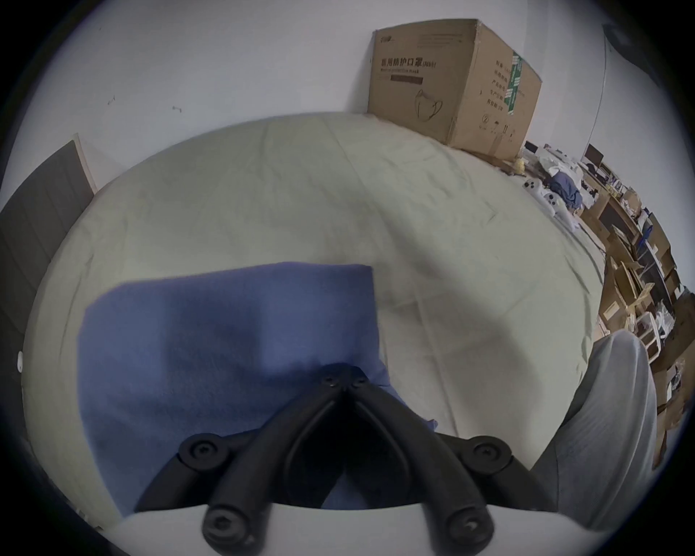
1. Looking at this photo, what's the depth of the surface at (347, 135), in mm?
445 mm
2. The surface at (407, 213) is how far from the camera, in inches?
9.3 in
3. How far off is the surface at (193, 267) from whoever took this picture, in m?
0.166 m
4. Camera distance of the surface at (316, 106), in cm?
76.0 cm
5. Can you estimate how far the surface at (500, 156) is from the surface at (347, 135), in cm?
70.9 cm
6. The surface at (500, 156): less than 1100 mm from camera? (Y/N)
Y
